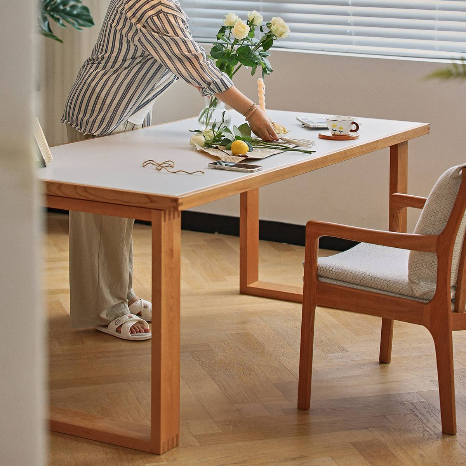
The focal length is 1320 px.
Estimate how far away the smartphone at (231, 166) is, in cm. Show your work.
Edge pixels: (208, 164), (261, 169)
Physical size across the view ≈ 14.9 cm
Size in the image = √((261 - 208)² + (169 - 164)²) = 53 px
Distance = focal length · physical size / size in the image = 1320 · 14.9 / 53 = 371.1 cm
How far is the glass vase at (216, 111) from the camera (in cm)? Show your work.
Edge pixels: (208, 95), (208, 129)
Physical size across the view ≈ 11.5 cm
Size in the image = 129 - 95 = 34 px
Distance = focal length · physical size / size in the image = 1320 · 11.5 / 34 = 446.5 cm
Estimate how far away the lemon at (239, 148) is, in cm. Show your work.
Edge pixels: (230, 148), (249, 148)
Physical size across the view ≈ 5.6 cm
Size in the image = 249 - 230 = 19 px
Distance = focal length · physical size / size in the image = 1320 · 5.6 / 19 = 389.1 cm
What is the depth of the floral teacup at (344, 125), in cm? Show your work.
Edge pixels: (327, 125), (359, 125)
Physical size across the view ≈ 10.9 cm
Size in the image = 359 - 327 = 32 px
Distance = focal length · physical size / size in the image = 1320 · 10.9 / 32 = 449.6 cm
